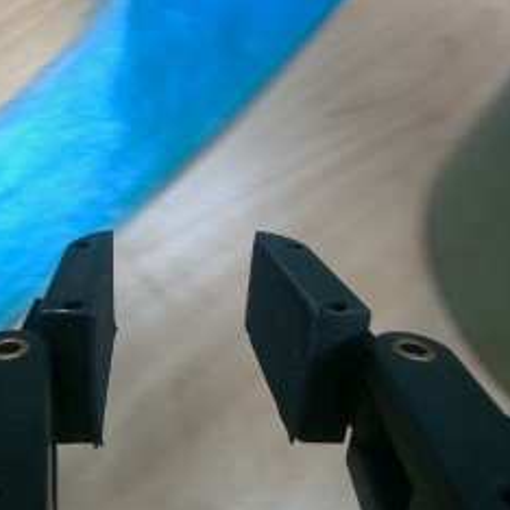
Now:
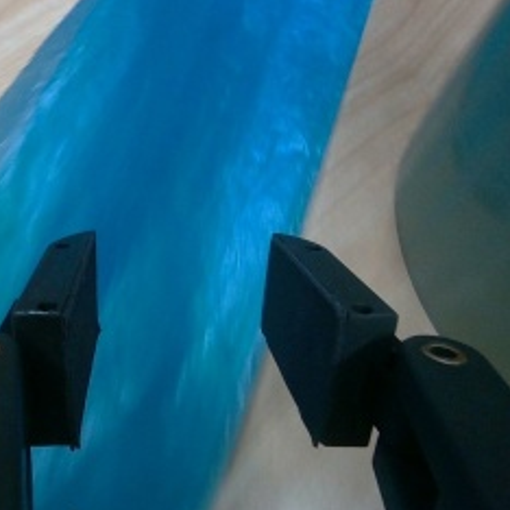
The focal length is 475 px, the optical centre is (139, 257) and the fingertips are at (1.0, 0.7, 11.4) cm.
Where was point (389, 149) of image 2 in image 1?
[415, 175]
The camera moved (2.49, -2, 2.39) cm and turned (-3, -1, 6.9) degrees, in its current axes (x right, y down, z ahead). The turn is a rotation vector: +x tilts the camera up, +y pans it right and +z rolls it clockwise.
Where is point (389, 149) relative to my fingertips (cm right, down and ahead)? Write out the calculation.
Match in image 1: (415, 175)
Lens distortion: small
Corrected for the turn = (415, 175) rotated by (3, 1, -6.9) degrees = (416, 114)
Shift in y = 114 - 149 = -35 px
Pixels from centre = 114 - 257 = -143 px
Depth = (focal length * move down - pixels from centre * move ahead) / shift = (475 * (-2) - (-143) * 2.39) / (-35) = (-950 - (-341.77)) / (-35) = -608.23 / (-35) = 17.4 cm
Right of the camera = (x - centre x) * depth / focal length = (389 - 139) * 17.4 / 475 = 9.2 cm
Down from the camera = (y - centre y) * depth / focal length = (149 - 257) * 17.4 / 475 = -4.0 cm
Offset = (right, down, depth) - fingertips = (9.2, -4.0, 17.4) - (1.0, 0.7, 11.4) = (8.2, -4.7, 6.0) cm
Would the fingertips close on that exact spot? no
